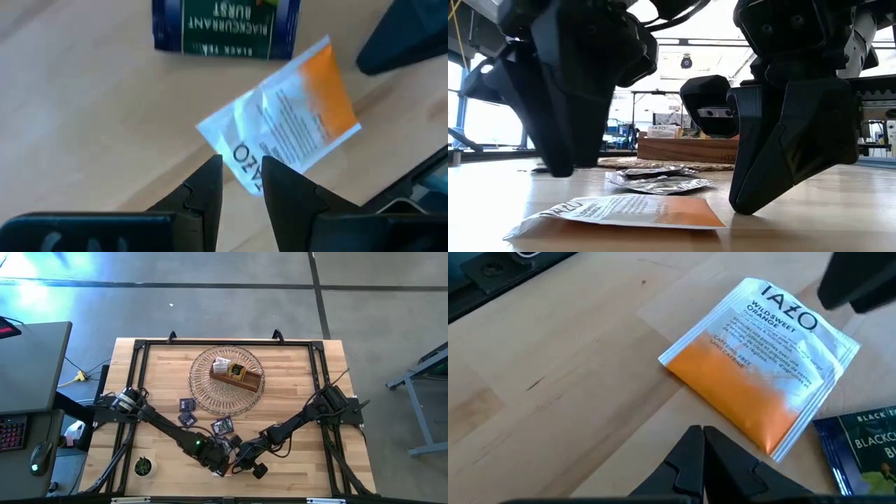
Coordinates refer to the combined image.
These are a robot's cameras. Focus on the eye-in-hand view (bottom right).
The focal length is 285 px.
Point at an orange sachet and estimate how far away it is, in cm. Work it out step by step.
Position in the image: (761, 361)
Edges: (710, 312), (819, 405)
Size in pixels = √((819 − 710)² + (405 − 312)²) = 143 px
Real size ≈ 6.1 cm
Distance = focal length × real size ÷ size in pixels = 285 × 6.1 ÷ 143 = 12.2 cm
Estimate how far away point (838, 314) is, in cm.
14.1
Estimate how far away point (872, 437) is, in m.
0.111
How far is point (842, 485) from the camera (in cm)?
10.1
